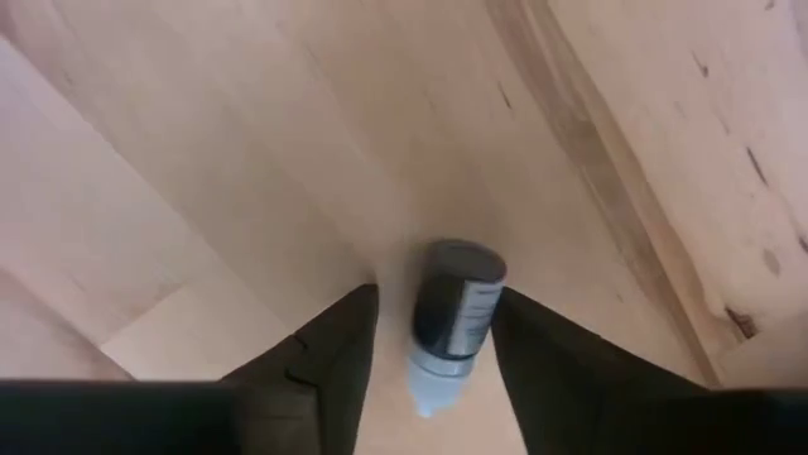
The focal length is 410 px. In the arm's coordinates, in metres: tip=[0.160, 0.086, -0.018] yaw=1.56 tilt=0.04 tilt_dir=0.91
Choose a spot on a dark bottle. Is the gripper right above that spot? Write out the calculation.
Dark bottle: pixel (451, 320)
Going straight down, the gripper lands at: (440, 299)
Gap right in the image: about 0.001 m
Gap up in the image: about 0.004 m
Image right, in the arm's axes = (cos(yaw), sin(yaw)) = (cos(1.56), sin(1.56)) = (0.011, 1.000)
Image up, in the arm's axes = (-sin(yaw), cos(yaw)) = (-1.000, 0.011)
Move = gap right * image right + gap up * image up = 0.001 * (0.011, 1.000) + 0.004 * (-1.000, 0.011) = (-0.004, 0.001) m
New position = tip + move = (0.160, 0.086) + (-0.004, 0.001) = (0.156, 0.087) m
Distance to move = sqrt((-0.004)^2 + 0.001^2) = 0.004 m
Lined up (within 0.02 m)? 0.004 < 0.02, so yes
